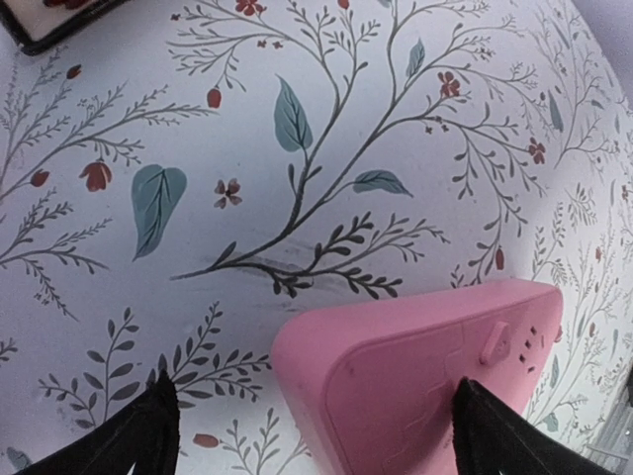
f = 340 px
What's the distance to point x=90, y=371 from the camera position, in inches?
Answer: 3.8
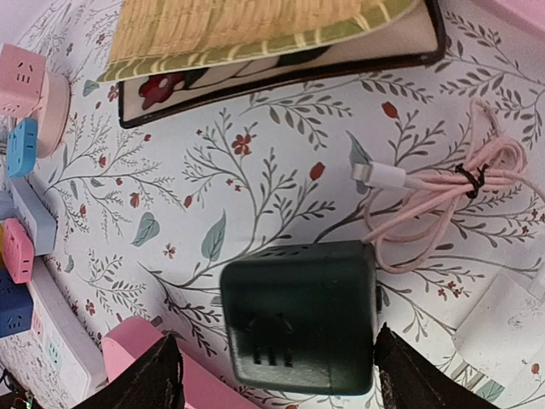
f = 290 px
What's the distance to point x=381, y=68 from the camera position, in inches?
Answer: 4.8
